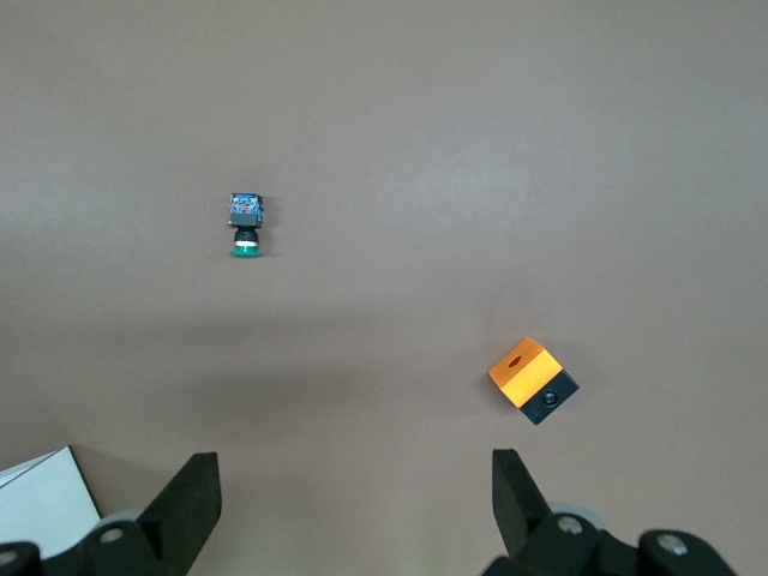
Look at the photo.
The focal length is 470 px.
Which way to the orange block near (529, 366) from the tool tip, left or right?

right

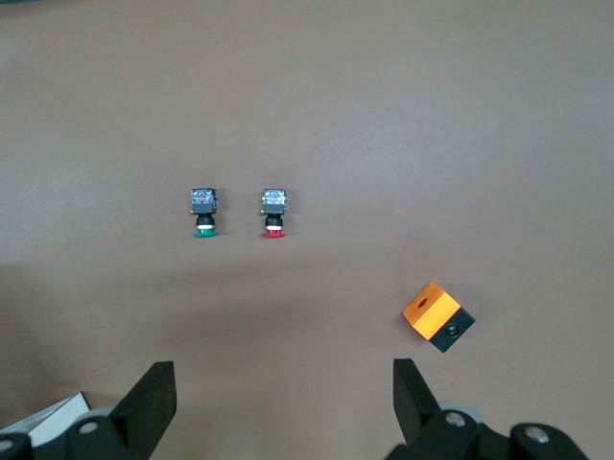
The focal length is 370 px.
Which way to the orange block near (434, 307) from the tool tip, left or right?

right

